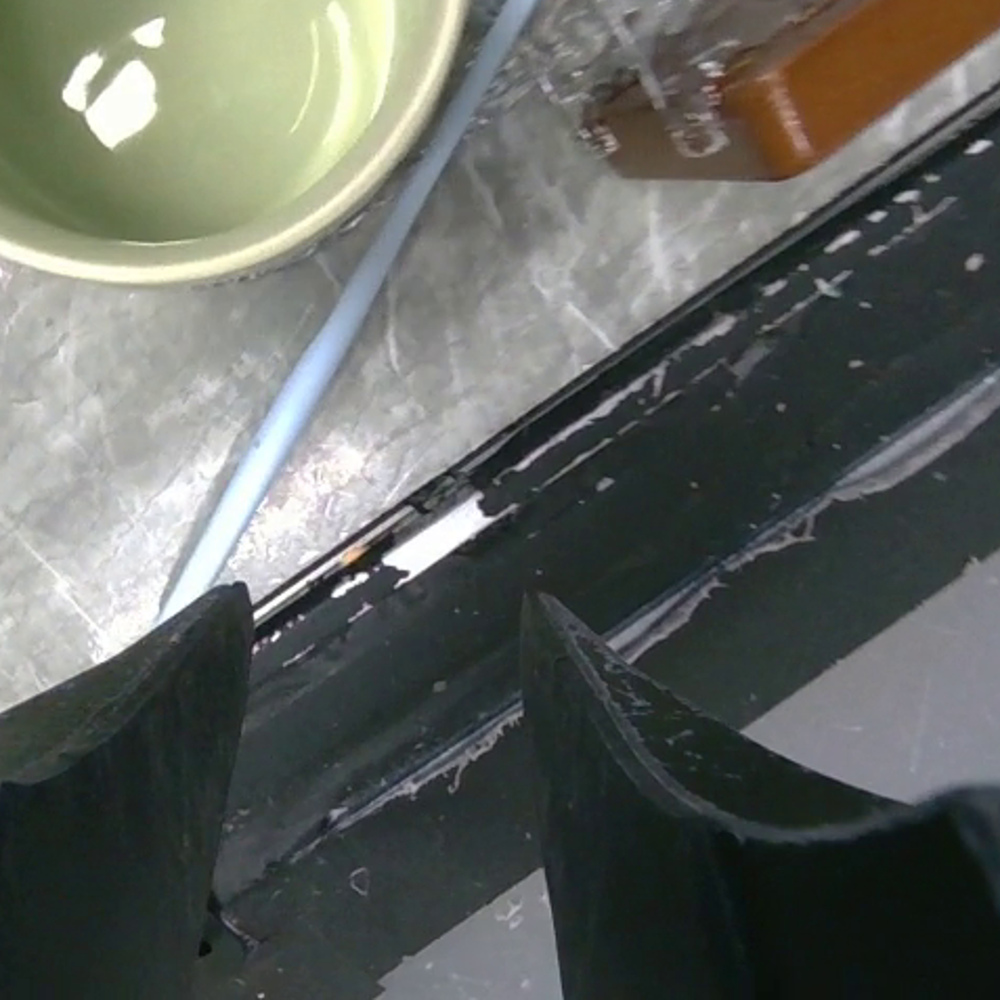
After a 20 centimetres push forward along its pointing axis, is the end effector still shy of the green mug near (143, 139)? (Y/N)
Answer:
N
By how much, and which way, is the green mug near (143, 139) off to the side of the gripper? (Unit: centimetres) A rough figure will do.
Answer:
For the fingers to line up with the green mug near (143, 139), the hand should shift 6 centimetres to the left.
